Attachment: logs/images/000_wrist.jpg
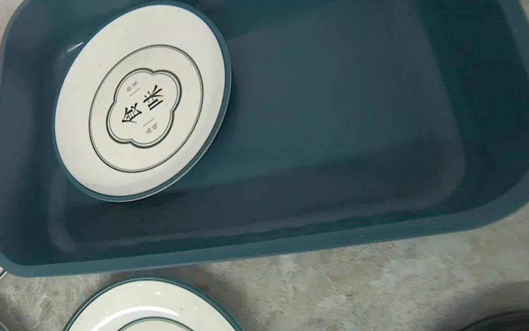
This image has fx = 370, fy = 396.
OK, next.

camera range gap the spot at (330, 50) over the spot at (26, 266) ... 8.6 centimetres
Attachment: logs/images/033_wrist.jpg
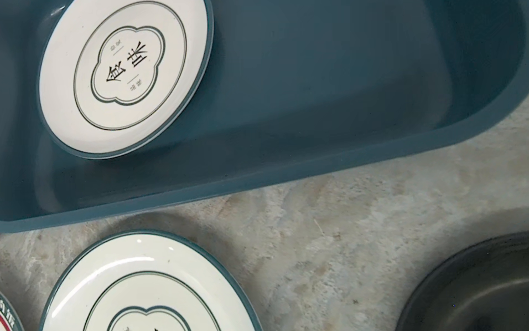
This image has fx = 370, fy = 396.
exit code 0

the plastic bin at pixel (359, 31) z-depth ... 29.2 centimetres
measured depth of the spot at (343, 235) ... 26.7 centimetres
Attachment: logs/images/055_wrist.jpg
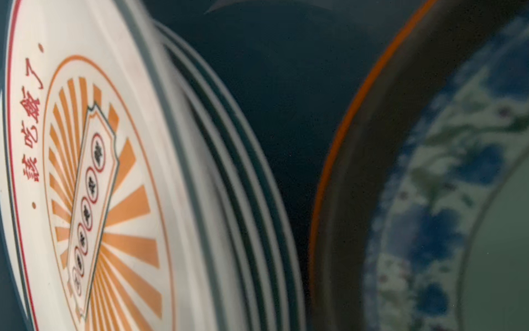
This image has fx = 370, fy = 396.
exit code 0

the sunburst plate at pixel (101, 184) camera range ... 11.6 centimetres
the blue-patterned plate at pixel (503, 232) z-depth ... 8.5 centimetres
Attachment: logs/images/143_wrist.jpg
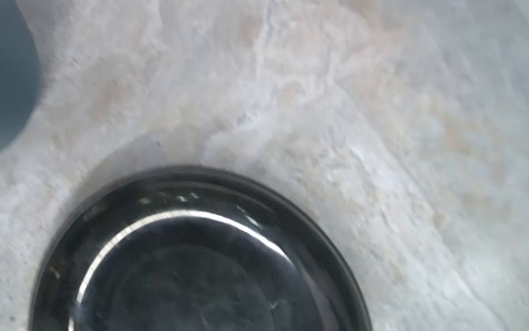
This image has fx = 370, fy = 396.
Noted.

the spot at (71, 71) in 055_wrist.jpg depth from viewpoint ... 11.3 centimetres
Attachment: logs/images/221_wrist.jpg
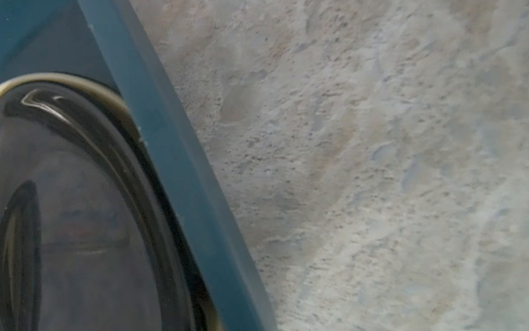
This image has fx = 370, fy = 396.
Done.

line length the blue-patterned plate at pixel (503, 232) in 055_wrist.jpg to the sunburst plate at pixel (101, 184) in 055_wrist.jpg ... 10.0 centimetres
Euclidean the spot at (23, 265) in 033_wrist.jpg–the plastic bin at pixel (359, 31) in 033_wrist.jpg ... 33.0 centimetres
